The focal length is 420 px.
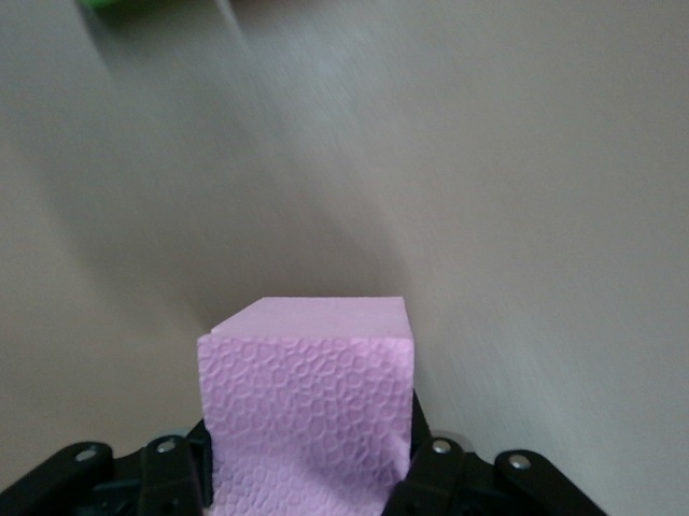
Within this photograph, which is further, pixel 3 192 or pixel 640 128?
pixel 3 192

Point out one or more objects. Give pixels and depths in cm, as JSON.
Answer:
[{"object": "pink block", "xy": [306, 404], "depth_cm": 11.4}]

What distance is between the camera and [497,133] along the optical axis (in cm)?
18.3

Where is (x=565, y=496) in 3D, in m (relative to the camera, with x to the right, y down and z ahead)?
(0.049, 0.053, 0.094)

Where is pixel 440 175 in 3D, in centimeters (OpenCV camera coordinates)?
(4.2, -3.9, 18.6)

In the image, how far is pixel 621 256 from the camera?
184mm

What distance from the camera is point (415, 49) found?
0.599 ft

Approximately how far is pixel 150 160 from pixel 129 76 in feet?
0.129

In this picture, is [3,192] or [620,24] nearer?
[620,24]

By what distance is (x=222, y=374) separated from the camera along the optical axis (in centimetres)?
11.6

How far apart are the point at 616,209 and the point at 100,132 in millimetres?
238

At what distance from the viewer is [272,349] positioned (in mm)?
113

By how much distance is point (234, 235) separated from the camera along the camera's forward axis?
0.637 feet

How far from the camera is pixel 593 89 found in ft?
0.587

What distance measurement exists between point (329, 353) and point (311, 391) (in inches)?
0.48

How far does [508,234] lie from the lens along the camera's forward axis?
186 mm

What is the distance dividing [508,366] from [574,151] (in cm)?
10.0
